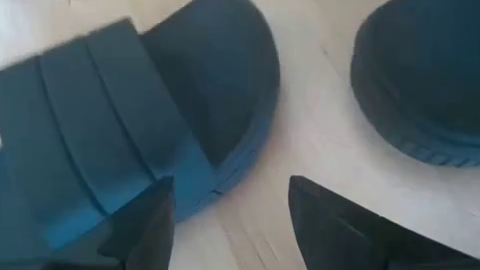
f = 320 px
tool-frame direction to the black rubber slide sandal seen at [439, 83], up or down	up
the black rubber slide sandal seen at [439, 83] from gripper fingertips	8.2 centimeters
